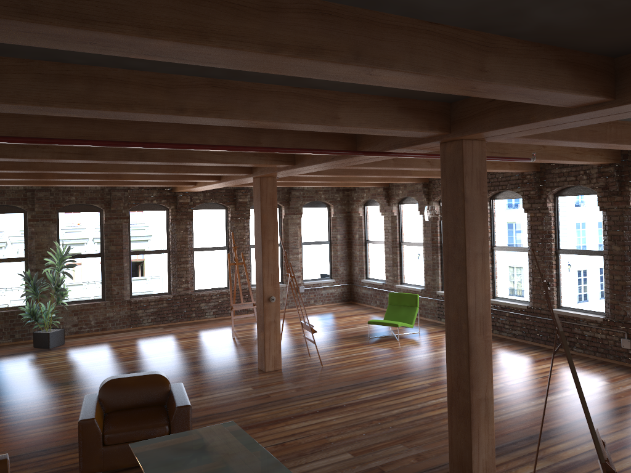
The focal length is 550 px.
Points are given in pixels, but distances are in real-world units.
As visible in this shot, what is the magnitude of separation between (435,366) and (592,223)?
11.6ft

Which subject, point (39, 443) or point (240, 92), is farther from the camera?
point (39, 443)

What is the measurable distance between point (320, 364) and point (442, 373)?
196 centimetres

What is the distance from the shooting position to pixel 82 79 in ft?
10.7

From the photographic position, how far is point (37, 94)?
3152mm

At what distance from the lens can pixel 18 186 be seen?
1119cm

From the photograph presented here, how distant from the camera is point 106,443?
207 inches

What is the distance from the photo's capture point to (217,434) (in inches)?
187

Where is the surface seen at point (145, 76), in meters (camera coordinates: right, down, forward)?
(-1.07, -0.86, 3.45)

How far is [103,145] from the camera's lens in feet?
13.4

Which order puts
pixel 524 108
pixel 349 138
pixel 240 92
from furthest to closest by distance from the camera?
pixel 349 138, pixel 524 108, pixel 240 92

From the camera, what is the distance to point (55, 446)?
5.98m

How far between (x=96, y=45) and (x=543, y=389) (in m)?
7.29

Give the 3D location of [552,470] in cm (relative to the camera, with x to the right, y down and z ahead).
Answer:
(222, 243, 510)

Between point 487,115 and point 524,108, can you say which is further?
point 487,115

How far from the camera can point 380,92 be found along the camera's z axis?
423cm

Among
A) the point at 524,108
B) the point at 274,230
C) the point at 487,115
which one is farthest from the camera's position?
the point at 274,230

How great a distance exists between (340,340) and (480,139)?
21.8 ft

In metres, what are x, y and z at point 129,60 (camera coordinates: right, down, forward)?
(-1.10, -0.89, 3.22)

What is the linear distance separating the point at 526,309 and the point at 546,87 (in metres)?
7.78

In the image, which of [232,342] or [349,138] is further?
[232,342]

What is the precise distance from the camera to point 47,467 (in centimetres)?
547

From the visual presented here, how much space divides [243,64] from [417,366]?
726 cm
